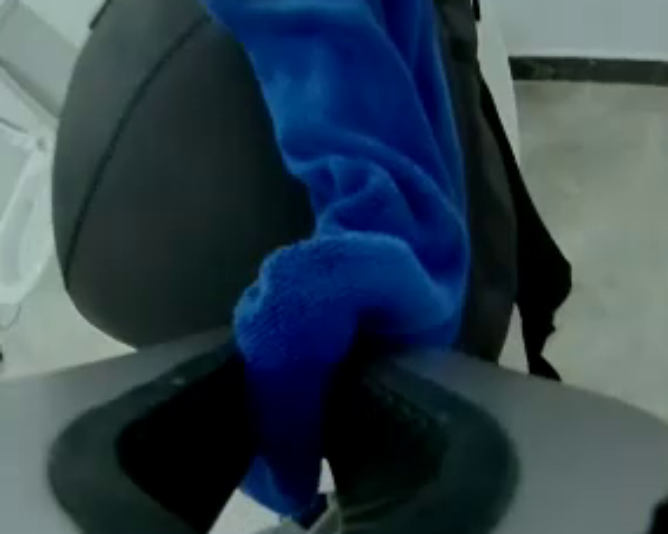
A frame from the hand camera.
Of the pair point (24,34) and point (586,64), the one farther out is point (586,64).
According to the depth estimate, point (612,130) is 69.6 centimeters from the camera.
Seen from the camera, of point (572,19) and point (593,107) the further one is point (593,107).
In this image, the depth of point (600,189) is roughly 71.6 centimeters.
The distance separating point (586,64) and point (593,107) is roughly 10.3 centimeters.
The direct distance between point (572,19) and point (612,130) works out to 27.9 centimeters.
